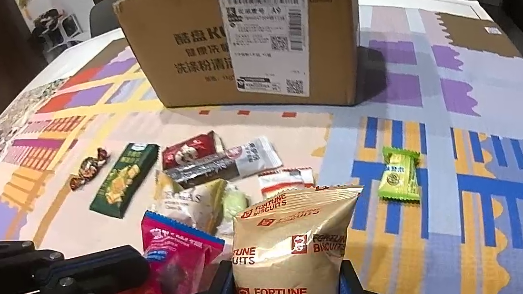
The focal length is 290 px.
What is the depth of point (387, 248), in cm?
18.6
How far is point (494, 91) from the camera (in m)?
0.263
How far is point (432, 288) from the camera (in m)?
0.162
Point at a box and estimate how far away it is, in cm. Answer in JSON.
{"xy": [257, 23], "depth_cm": 22.0}
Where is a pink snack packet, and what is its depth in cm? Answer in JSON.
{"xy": [178, 253], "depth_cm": 16.8}
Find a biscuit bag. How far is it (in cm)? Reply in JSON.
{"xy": [289, 245], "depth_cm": 10.3}
